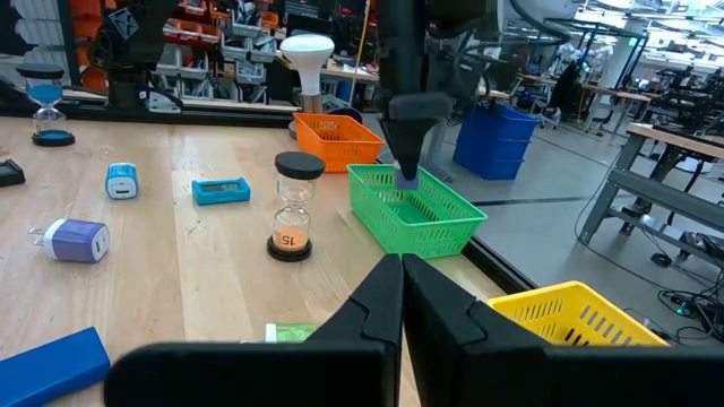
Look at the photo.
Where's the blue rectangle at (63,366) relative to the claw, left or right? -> left
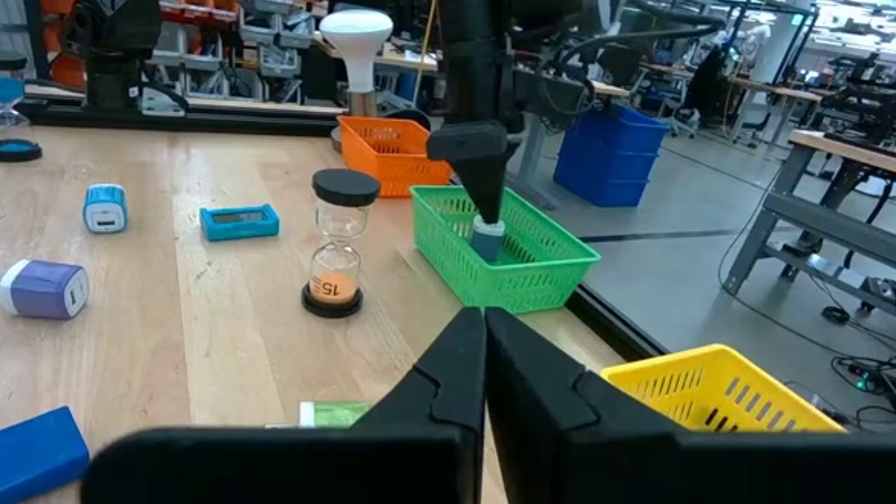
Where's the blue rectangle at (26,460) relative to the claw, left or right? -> left
